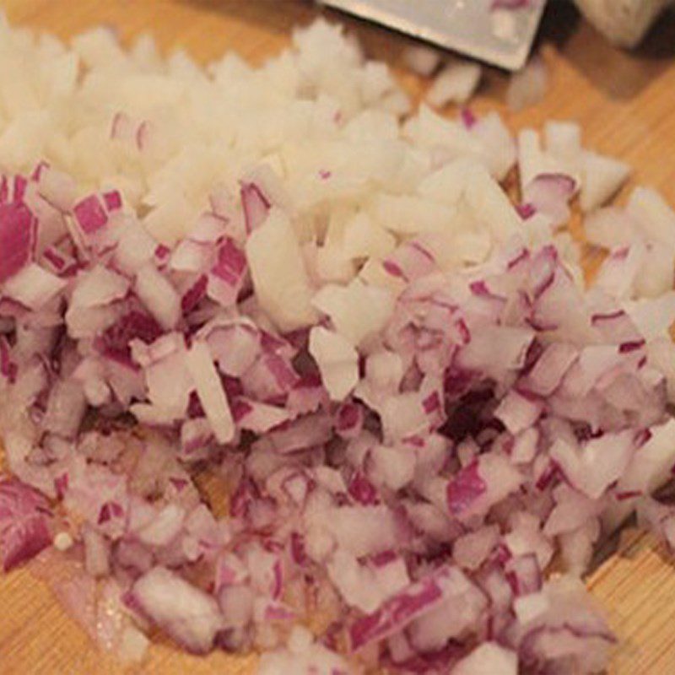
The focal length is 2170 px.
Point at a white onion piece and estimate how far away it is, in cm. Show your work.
Position in the image: (280, 273)
Endpoints: (270, 212), (294, 329)
Apparent size = sqrt((294 - 270)^2 + (329 - 212)^2) = 119 px
True size: about 1.7 cm
Distance = focal length * true size / apparent size = 2170 * 1.7 / 119 = 31.0 cm
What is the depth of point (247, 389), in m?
0.31
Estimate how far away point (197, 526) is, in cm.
30.4
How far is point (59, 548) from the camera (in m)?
0.31
